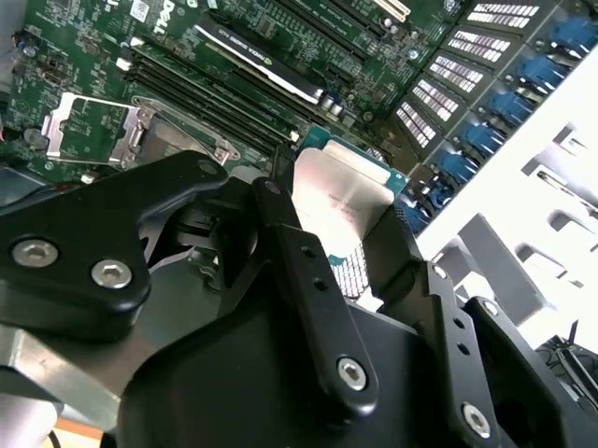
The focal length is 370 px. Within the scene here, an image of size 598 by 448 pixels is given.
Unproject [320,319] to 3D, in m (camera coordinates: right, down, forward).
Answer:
(0.004, 0.019, 0.072)

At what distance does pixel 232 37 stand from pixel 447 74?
147 millimetres

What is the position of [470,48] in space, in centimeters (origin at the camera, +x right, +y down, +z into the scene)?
(11.4, -11.5, 24.3)

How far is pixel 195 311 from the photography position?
34.0 cm

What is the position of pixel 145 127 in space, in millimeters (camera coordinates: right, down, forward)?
(-134, -83, 324)

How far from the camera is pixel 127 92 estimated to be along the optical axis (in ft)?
1.022

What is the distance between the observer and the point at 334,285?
3.31 inches

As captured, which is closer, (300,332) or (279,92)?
(300,332)

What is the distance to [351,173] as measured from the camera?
0.471 feet

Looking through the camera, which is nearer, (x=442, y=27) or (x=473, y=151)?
(x=473, y=151)

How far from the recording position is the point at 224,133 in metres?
0.328

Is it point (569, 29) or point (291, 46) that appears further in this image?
point (291, 46)

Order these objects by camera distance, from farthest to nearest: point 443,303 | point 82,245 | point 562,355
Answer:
point 562,355
point 443,303
point 82,245

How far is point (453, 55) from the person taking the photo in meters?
0.260

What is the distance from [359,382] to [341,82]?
281 millimetres

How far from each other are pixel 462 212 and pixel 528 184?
224 mm

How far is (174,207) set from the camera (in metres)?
0.094

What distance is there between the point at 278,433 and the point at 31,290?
0.045m

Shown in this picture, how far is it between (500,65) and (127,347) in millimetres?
224

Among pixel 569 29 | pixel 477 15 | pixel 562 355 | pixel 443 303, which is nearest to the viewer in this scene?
pixel 443 303

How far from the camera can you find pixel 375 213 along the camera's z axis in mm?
153

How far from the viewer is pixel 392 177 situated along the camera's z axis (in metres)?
0.147

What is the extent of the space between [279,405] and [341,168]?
9.9cm
